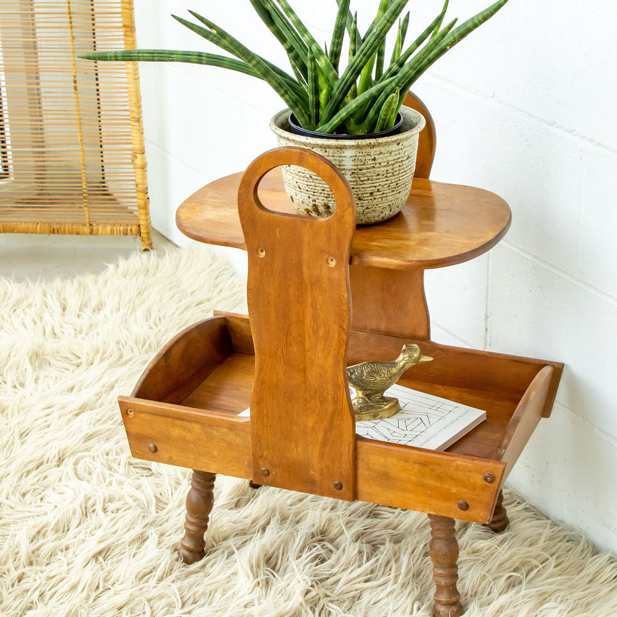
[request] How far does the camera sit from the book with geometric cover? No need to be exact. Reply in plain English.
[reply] The book with geometric cover is at a depth of 1.7 meters.
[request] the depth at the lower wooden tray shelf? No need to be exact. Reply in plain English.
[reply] In camera coordinates, the lower wooden tray shelf has a depth of 1.6 meters.
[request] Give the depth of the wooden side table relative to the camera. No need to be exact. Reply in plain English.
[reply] The wooden side table is at a depth of 1.6 meters.
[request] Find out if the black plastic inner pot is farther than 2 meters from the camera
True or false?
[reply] False
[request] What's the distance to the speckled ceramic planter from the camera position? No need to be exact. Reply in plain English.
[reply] From the lens, the speckled ceramic planter is about 1.6 meters away.
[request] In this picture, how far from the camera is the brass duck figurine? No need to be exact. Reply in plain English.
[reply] From the viewpoint of this photo, the brass duck figurine is 1.7 meters away.
